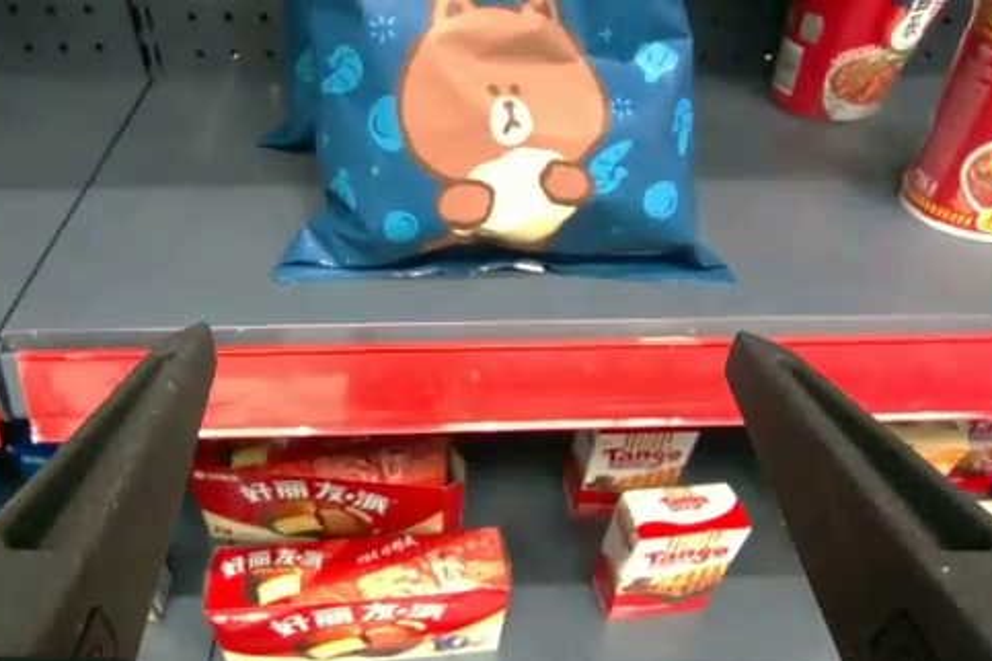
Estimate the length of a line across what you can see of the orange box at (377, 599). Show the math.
Real size ≈ 24.4 cm
Edges: (206, 613), (507, 590)
Size in the image = √((507 - 206)² + (613 - 590)²) = 302 px
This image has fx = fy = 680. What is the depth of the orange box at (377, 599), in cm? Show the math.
Distance from the camera = focal length · real size / size in the image = 680 · 24.4 / 302 = 54.9 cm
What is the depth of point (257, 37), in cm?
48.2
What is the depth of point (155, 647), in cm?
61.3
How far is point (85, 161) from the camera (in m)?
0.397
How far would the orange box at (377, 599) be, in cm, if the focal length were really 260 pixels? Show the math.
Distance from the camera = focal length · real size / size in the image = 260 · 24.4 / 302 = 21.0 cm
